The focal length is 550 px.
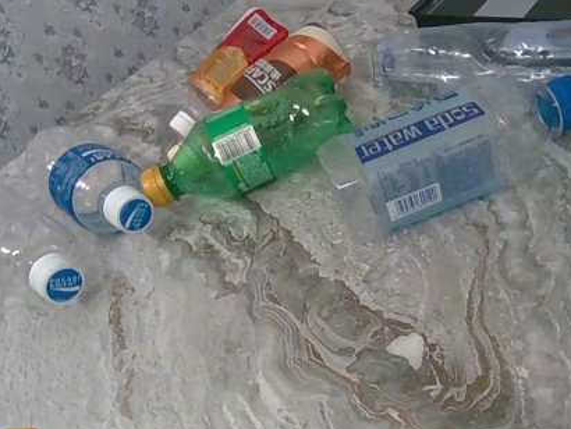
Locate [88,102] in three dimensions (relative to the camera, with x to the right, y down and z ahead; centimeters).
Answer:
(-25.2, -14.3, 71.8)

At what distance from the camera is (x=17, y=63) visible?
2.140 feet

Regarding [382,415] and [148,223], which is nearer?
[382,415]

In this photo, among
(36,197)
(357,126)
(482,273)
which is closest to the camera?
(482,273)

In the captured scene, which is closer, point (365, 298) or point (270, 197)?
point (365, 298)

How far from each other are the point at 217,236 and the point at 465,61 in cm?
21.4

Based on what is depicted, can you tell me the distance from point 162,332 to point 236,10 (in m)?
0.504

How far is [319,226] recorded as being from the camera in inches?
14.57

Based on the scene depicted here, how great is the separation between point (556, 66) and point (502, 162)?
81 millimetres

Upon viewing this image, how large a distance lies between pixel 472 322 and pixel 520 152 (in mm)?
107

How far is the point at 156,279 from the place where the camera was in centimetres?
39.0

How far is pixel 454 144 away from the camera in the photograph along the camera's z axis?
302 millimetres

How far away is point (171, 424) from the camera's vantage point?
0.974 feet

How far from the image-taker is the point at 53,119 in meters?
0.697

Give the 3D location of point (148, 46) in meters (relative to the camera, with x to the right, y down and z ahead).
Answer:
(-0.182, -0.223, 0.746)

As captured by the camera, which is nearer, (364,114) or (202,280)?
(202,280)

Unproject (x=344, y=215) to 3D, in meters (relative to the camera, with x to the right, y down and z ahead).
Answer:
(0.037, 0.001, 0.334)

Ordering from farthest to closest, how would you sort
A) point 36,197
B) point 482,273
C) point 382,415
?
point 36,197, point 482,273, point 382,415

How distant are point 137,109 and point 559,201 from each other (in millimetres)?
448

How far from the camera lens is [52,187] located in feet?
1.411

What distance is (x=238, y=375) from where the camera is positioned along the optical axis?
304 millimetres

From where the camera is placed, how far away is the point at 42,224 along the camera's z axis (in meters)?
0.499

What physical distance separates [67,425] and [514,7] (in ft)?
1.374
